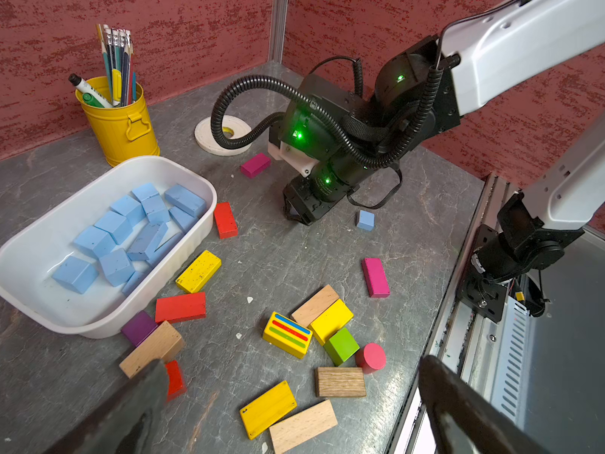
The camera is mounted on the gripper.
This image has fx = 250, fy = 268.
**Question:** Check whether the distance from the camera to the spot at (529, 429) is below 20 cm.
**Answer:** no

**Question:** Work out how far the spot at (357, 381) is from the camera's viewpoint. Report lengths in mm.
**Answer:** The camera is 319 mm from the spot at (357, 381).

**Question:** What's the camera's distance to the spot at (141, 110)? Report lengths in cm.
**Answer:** Depth: 40.3 cm.

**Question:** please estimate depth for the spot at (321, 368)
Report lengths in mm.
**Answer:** About 320 mm.

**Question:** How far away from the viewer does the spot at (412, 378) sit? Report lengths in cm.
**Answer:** That's 35.3 cm.

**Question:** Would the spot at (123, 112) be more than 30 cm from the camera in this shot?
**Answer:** yes

